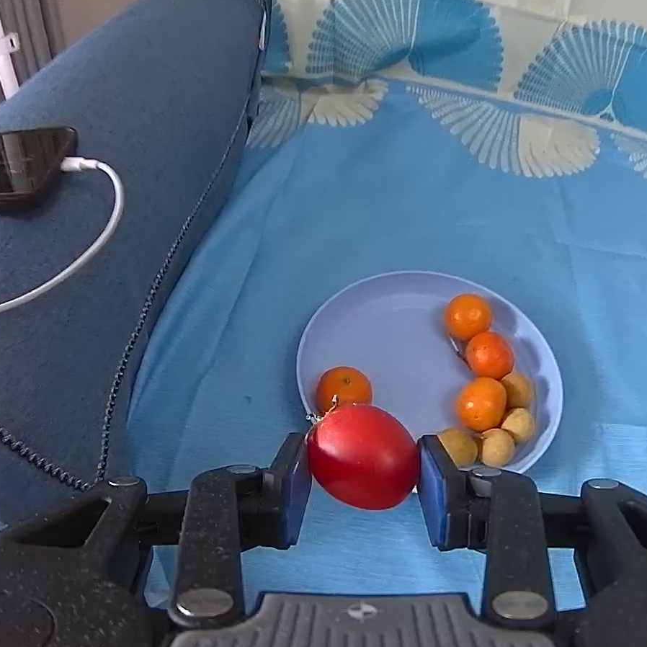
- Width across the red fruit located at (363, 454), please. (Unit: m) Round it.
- 0.03 m
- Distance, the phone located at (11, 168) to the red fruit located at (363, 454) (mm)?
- 283 mm
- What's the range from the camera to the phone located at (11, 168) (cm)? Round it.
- 27 cm
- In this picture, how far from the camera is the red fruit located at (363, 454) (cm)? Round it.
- 13 cm
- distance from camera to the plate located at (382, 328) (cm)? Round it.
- 42 cm
